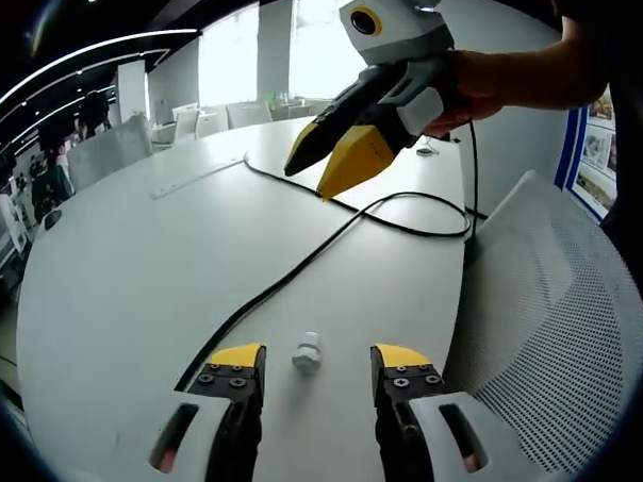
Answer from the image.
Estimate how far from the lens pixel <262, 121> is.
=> Roughly 177.1 cm from the viewpoint.
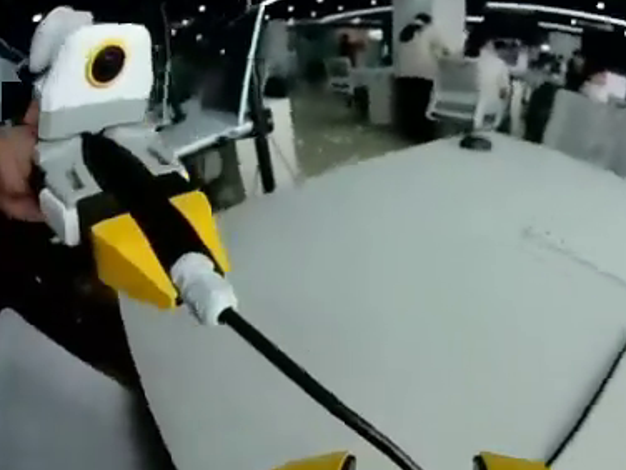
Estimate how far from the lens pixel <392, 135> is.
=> Roughly 378.3 cm from the viewpoint.
